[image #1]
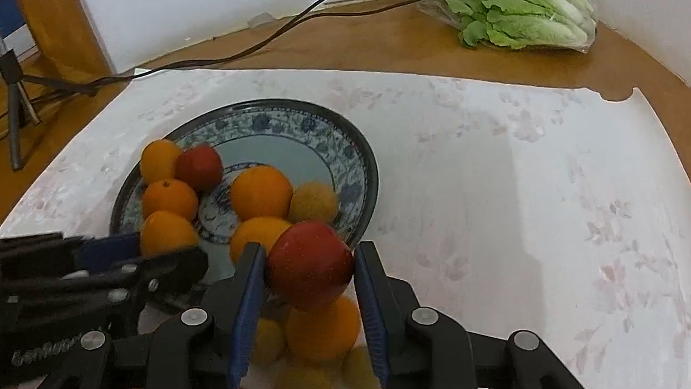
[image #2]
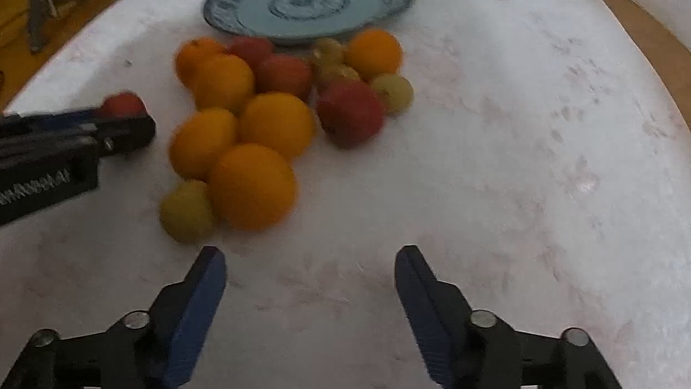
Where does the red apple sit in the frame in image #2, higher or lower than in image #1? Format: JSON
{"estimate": "higher"}
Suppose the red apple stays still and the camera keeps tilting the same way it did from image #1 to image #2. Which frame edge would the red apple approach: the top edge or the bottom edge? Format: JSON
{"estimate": "the top edge"}
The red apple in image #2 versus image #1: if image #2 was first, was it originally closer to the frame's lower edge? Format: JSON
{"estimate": "no"}
